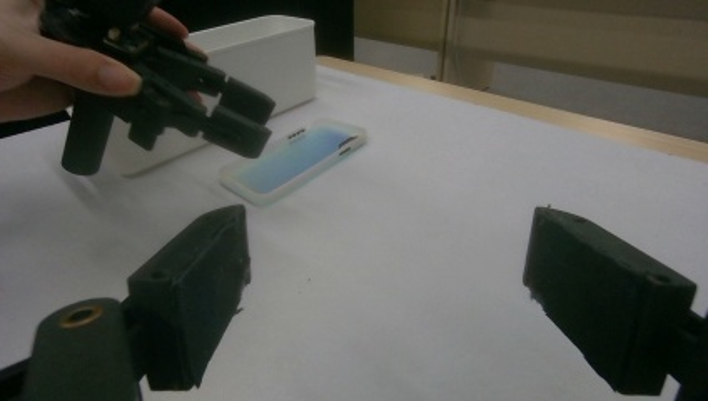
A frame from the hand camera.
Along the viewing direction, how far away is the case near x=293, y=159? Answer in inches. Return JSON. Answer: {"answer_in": 14.5}
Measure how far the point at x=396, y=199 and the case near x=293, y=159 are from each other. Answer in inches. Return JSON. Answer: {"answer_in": 4.8}
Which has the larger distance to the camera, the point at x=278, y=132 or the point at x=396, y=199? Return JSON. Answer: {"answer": "point at x=278, y=132"}
